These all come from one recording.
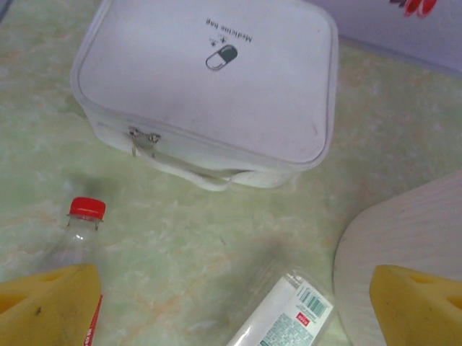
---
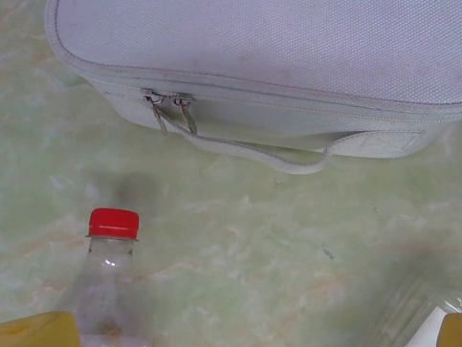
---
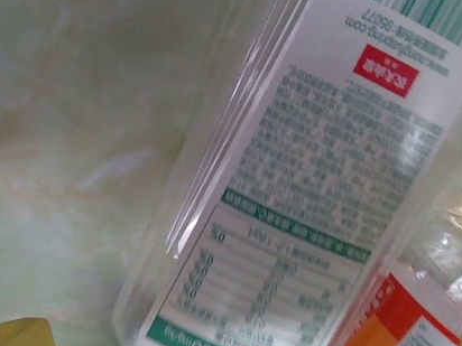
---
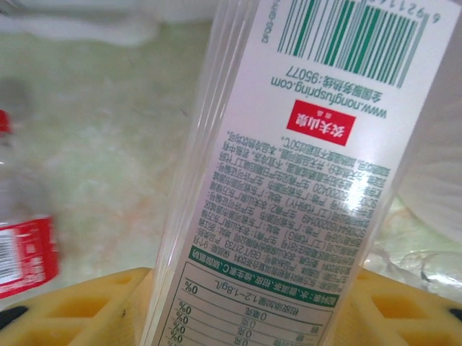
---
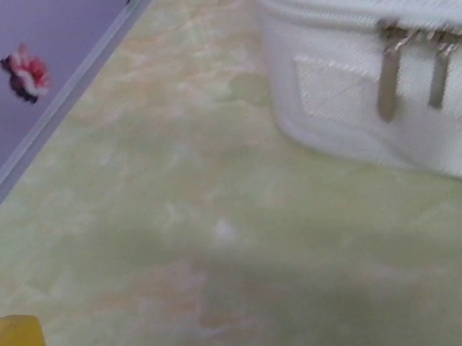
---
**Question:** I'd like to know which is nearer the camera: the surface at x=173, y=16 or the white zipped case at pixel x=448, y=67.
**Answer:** The white zipped case at pixel x=448, y=67.

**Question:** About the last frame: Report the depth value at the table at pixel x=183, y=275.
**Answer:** Approx. 20.4 centimeters.

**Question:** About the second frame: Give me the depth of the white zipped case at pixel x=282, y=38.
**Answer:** Approx. 19.7 centimeters.

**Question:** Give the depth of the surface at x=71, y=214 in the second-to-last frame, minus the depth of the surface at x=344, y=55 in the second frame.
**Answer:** 4.4 centimeters.

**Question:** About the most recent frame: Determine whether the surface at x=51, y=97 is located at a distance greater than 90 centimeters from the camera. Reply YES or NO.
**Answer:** NO.

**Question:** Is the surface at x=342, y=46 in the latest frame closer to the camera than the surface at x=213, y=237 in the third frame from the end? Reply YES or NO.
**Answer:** NO.

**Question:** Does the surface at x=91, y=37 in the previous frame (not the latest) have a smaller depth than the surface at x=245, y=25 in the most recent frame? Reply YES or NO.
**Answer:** YES.

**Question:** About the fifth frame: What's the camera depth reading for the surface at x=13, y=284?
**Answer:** Approx. 22.2 centimeters.

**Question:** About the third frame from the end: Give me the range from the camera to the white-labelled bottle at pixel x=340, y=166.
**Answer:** Approx. 9.2 centimeters.

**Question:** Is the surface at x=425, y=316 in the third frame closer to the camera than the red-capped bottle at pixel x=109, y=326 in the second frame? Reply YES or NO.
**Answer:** YES.

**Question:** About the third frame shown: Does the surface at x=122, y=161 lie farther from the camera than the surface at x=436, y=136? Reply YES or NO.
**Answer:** YES.

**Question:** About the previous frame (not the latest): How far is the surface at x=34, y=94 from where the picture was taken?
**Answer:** Approx. 23.2 centimeters.

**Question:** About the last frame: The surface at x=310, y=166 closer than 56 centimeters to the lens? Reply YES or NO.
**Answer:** YES.

